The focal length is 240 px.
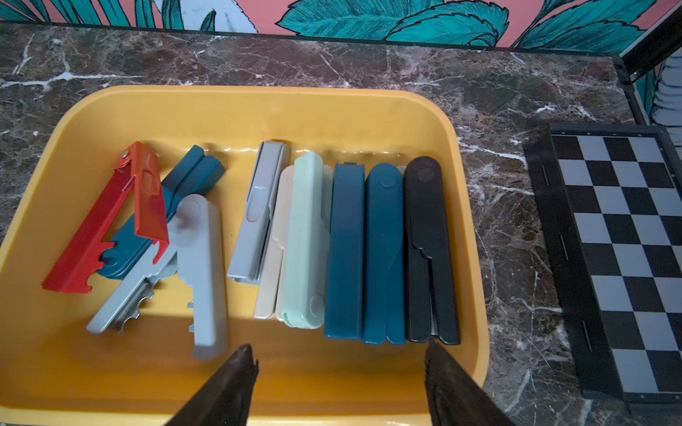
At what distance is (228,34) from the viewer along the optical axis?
0.35 m

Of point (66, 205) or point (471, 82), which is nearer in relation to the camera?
point (66, 205)

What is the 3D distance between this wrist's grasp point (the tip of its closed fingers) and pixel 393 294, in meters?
0.10

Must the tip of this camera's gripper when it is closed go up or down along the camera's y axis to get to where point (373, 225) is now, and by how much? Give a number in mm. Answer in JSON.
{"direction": "up", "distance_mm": 45}

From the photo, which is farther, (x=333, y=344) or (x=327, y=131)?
(x=327, y=131)

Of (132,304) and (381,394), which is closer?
(381,394)

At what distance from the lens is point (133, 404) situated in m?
0.16

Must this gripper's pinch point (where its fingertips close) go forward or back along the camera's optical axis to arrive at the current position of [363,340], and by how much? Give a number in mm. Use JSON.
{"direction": "forward", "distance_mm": 82}

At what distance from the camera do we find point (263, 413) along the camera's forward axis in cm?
15.0

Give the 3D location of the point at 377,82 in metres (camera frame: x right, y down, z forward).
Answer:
(0.054, -0.173, 0.324)

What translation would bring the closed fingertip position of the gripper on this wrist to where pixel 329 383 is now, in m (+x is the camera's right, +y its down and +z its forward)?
(-0.007, 0.071, 0.093)

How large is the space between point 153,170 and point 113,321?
0.446ft

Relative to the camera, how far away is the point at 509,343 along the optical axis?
229 millimetres

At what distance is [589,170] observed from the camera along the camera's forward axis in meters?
0.24

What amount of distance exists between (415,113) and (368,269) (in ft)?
0.48

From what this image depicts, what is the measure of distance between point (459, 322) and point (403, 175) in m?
0.12

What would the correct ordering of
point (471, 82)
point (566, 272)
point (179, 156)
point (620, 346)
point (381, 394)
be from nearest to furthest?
point (381, 394), point (620, 346), point (566, 272), point (179, 156), point (471, 82)

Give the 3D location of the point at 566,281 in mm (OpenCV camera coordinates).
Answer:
(224, 57, 234)

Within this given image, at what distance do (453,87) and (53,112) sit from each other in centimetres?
51.8

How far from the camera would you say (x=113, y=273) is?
21.4 centimetres

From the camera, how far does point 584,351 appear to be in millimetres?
214

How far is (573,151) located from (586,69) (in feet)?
0.61

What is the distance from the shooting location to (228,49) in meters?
0.34

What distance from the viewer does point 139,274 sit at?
0.22 m

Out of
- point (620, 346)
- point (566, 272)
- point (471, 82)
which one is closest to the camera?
point (620, 346)

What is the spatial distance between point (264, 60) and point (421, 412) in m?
0.40

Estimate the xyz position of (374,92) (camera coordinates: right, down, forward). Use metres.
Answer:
(0.035, -0.111, 0.224)
